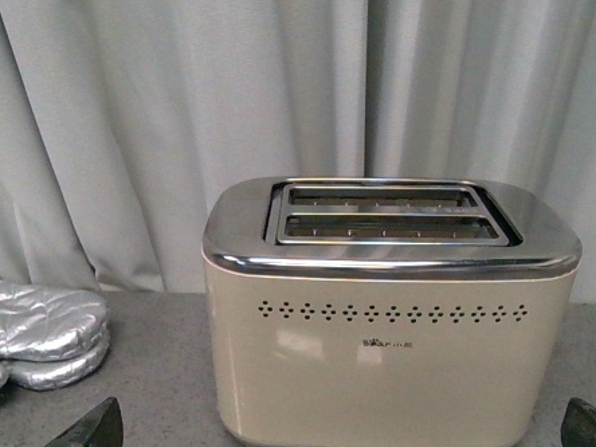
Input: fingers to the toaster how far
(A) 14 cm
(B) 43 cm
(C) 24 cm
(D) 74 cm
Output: (C)
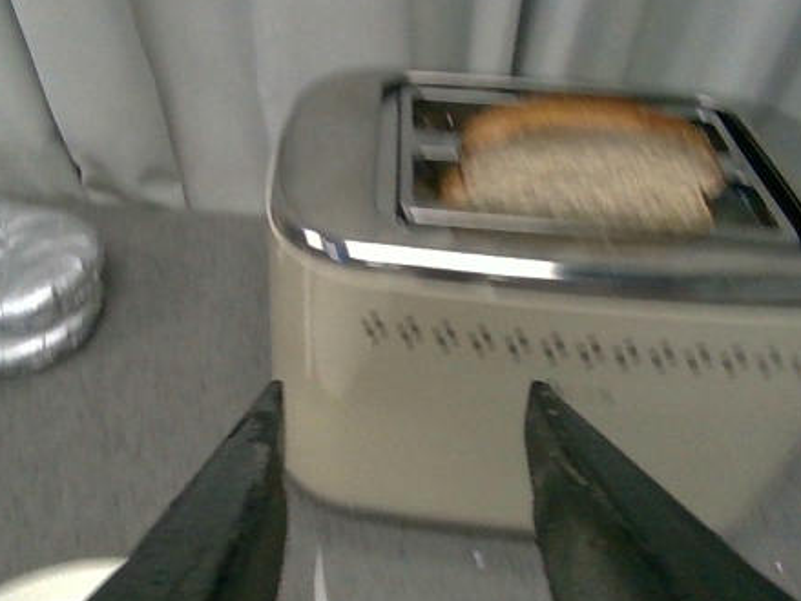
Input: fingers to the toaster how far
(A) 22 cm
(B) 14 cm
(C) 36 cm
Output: (A)
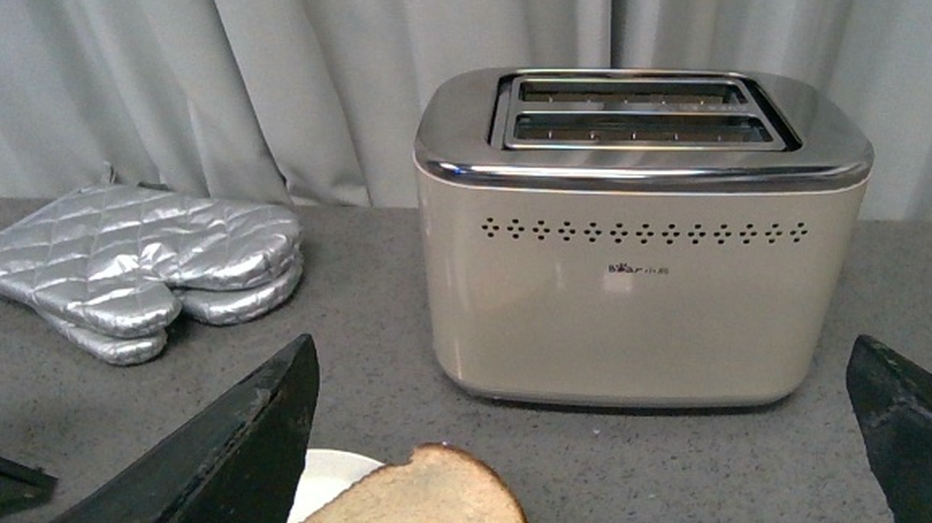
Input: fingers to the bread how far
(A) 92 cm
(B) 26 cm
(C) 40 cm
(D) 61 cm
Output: (B)
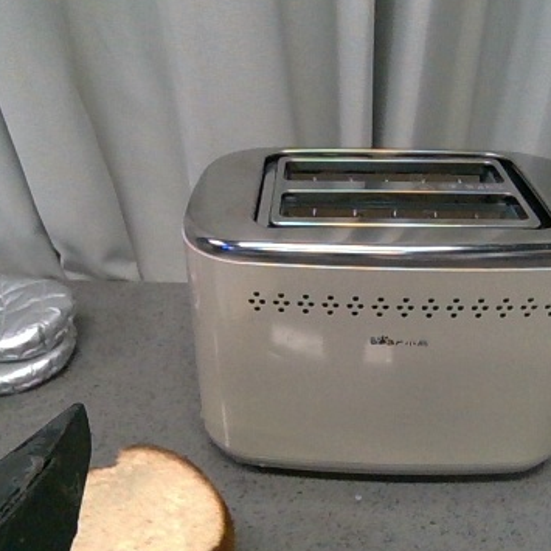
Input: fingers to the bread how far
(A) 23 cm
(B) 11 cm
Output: (A)
